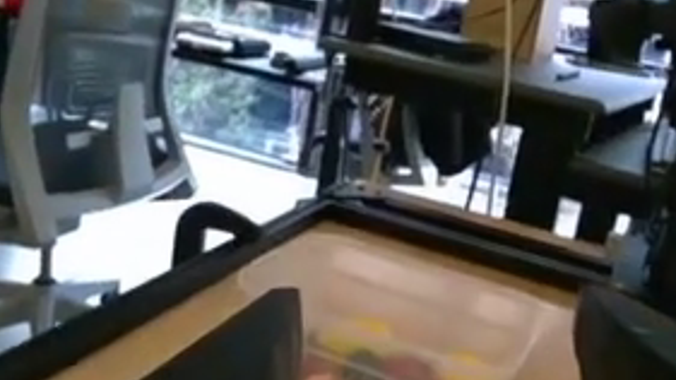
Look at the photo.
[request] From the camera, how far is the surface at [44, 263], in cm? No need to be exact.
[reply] The camera is 197 centimetres from the surface at [44, 263].
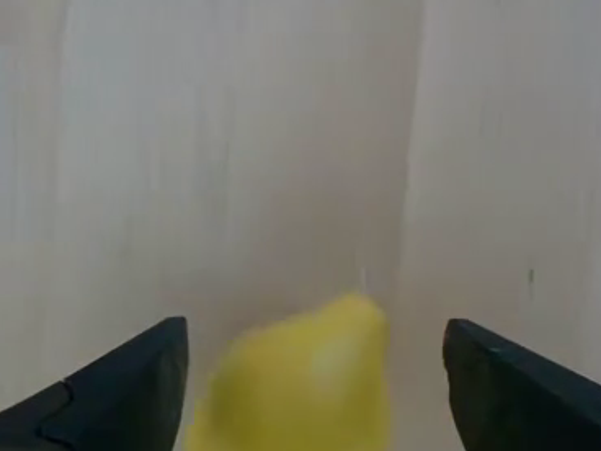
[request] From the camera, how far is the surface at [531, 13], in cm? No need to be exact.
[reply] The camera is 14 centimetres from the surface at [531, 13].
